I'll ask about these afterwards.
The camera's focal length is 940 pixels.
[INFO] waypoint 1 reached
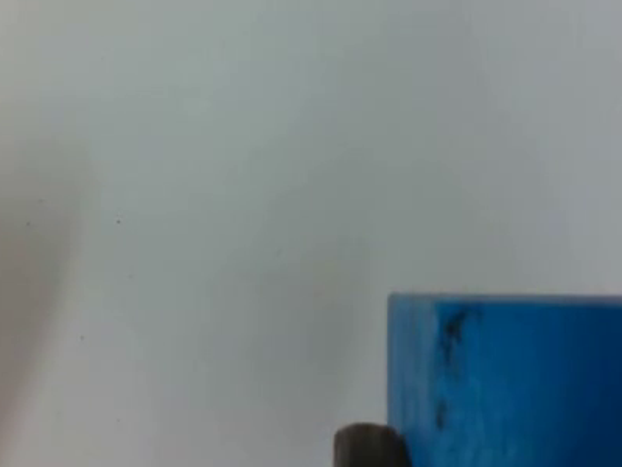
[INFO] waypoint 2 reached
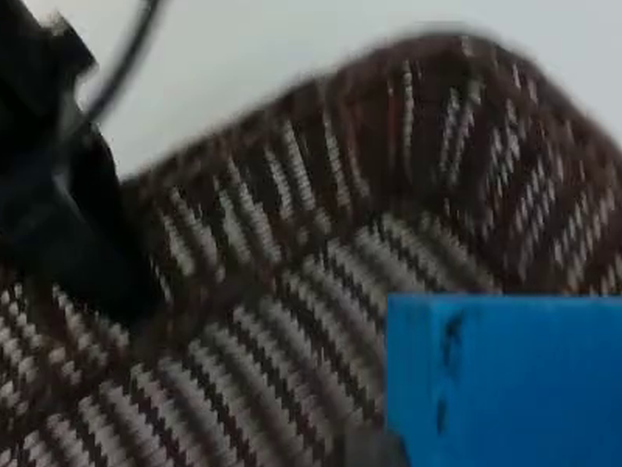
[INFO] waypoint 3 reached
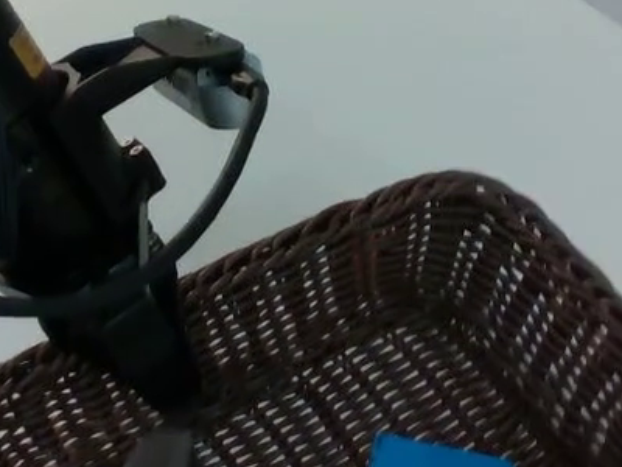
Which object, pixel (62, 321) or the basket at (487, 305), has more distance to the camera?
basket at (487, 305)
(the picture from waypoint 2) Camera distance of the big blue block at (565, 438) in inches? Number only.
3.3
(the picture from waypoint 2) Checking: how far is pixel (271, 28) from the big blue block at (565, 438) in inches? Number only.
21.1
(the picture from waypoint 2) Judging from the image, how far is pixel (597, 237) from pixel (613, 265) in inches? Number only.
0.5
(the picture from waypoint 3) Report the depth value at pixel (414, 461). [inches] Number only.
14.2
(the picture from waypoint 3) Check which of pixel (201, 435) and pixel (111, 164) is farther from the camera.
pixel (201, 435)
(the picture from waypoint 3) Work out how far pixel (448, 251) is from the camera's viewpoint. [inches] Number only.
19.4
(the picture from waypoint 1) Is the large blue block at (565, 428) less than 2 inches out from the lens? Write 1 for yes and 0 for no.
0
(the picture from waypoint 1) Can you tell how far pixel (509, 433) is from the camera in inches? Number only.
3.3
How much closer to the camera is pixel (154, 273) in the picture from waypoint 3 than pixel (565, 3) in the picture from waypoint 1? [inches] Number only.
6.9
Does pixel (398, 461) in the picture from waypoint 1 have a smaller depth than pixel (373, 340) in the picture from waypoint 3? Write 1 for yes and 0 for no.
1
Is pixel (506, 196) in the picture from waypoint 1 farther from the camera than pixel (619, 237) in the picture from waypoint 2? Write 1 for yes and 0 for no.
1
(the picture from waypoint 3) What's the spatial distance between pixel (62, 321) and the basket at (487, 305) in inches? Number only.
9.4
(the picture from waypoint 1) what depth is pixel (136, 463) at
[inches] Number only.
16.2
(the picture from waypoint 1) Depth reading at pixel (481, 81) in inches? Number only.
18.9
